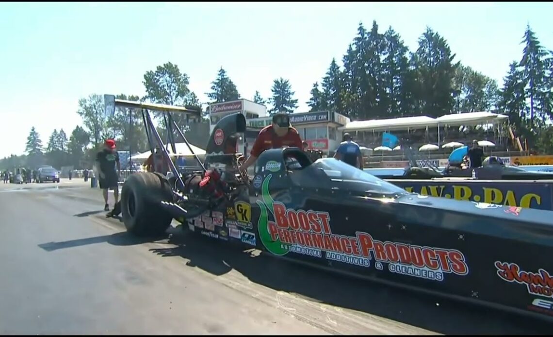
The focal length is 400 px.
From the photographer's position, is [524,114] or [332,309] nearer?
[332,309]

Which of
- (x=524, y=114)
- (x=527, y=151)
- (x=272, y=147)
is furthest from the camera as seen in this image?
(x=524, y=114)

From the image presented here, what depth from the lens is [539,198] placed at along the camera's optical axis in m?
5.55

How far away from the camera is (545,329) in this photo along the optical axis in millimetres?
2885

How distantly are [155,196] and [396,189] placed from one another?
3896 mm

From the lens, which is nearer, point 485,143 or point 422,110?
point 485,143

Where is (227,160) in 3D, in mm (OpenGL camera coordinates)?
(-737, 113, -5996)

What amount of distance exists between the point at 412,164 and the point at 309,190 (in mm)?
13426

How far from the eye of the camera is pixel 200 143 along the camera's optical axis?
75812mm

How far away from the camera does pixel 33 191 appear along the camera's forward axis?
739 inches

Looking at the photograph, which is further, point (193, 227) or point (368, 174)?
point (193, 227)

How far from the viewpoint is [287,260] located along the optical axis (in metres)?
4.50

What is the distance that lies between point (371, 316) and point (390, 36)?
7010 cm

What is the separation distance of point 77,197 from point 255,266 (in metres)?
11.4

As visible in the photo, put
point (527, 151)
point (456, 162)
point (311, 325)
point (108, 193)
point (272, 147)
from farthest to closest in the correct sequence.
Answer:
point (527, 151) > point (456, 162) > point (108, 193) > point (272, 147) > point (311, 325)

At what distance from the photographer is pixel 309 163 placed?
457 cm

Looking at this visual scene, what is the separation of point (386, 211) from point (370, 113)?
197ft

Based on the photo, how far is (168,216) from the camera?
6.53m

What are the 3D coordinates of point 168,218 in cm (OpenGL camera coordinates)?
(-177, -82, -656)

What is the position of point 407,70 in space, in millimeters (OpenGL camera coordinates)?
(20645, 15455, -63031)

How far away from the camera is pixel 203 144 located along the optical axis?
2972 inches

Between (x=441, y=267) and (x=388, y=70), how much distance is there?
65321 millimetres

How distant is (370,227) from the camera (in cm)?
371
